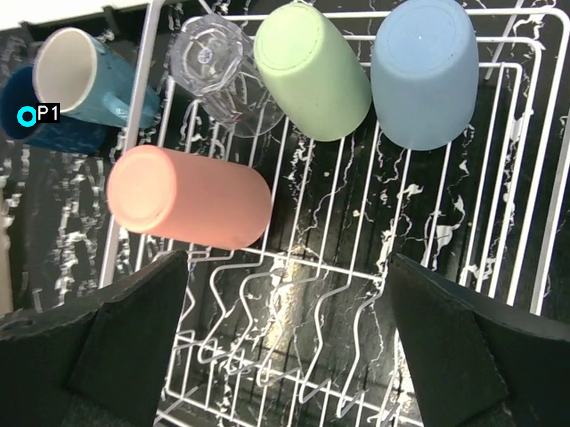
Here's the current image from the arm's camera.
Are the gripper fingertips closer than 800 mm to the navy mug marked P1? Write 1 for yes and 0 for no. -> 1
